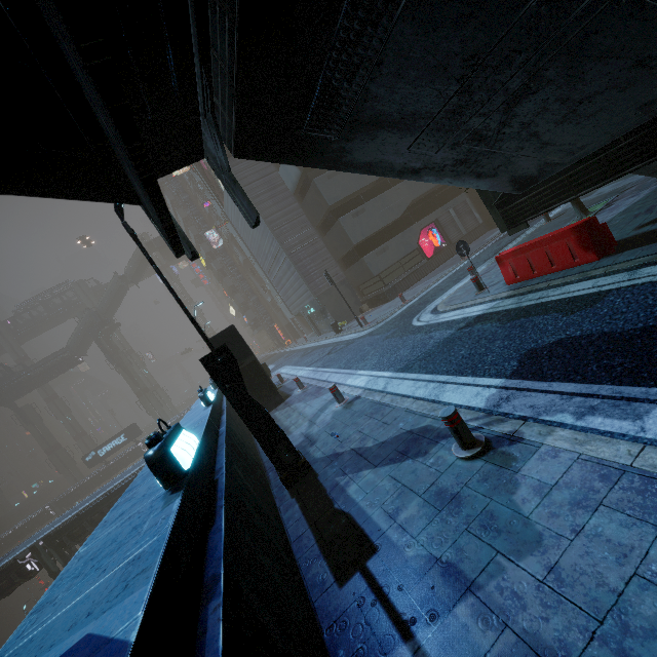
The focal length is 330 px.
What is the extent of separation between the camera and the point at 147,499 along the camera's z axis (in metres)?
3.31

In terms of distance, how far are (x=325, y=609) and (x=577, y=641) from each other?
229 centimetres

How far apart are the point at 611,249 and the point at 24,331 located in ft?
287

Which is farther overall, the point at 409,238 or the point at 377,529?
the point at 409,238

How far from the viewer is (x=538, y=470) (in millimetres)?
3410

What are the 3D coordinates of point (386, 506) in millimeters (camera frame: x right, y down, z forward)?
(757, 2325, 4289)

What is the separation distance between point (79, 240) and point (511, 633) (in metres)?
77.3

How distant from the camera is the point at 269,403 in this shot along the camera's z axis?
44.7 ft

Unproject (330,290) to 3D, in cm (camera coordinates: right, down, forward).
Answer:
(12, -296, 2530)

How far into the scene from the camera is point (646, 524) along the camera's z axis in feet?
8.01

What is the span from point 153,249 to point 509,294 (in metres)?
64.1

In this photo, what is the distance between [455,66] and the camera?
3.75m

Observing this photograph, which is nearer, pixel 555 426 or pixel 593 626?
pixel 593 626

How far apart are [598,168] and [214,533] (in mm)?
7700

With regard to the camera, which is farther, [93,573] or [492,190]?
[492,190]

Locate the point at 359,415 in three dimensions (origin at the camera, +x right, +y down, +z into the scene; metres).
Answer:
(0.73, 2.01, 7.62)

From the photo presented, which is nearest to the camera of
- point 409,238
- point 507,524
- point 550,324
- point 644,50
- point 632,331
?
point 507,524

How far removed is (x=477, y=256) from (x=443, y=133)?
14596 mm

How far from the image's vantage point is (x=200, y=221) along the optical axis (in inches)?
1732

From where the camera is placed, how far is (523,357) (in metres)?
5.61

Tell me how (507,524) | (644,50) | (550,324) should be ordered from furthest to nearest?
(550,324)
(644,50)
(507,524)

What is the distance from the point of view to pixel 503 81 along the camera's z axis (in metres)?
4.00

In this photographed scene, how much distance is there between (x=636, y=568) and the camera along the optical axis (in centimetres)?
225
